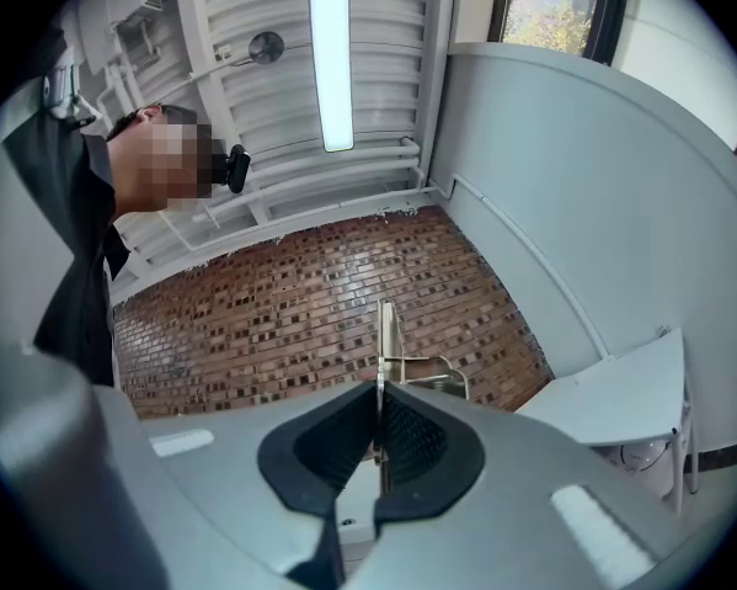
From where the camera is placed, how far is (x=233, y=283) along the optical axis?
125.9 cm

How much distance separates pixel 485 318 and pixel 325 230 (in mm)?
1369

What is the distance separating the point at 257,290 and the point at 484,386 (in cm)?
155.3

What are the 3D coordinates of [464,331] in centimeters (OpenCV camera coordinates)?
(56.9, 22.4, 101.7)

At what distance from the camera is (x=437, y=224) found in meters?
1.483

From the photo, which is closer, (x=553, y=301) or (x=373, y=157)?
(x=553, y=301)

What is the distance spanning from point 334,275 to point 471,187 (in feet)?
3.931

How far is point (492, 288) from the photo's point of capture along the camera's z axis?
3.778 ft

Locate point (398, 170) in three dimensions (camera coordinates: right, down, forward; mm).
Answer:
(297, -1301, 1704)

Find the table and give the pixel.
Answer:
(621,393)

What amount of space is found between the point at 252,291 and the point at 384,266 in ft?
3.126

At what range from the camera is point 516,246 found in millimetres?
956

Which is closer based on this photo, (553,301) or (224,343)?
(553,301)

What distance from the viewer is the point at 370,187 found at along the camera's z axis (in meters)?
1.773

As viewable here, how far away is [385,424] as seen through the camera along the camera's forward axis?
9.8cm

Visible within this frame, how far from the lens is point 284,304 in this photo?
1157mm

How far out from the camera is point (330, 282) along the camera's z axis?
48.31 inches
